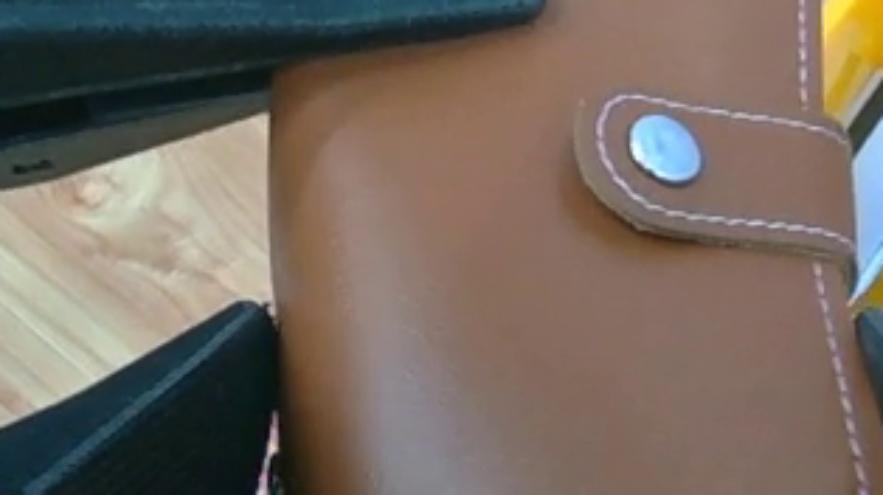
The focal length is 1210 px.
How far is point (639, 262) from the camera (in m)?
0.139
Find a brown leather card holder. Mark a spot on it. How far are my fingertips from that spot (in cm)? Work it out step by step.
Where the fingertips would meet: pixel (561, 341), depth ≈ 14.9 cm
Brown leather card holder: pixel (555, 330), depth ≈ 13.4 cm
Forward = object depth − fingertip depth = 13.4 − 14.9 = -1.5 cm
Right of the fingertips ≈ 0.0 cm
Down from the fingertips ≈ -0.3 cm
Distance = √(forward² + right² + down²) = √((-1.5)² + 0.0² + (-0.3)²) = 1.5 cm
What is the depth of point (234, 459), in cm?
13.3
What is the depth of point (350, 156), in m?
0.142
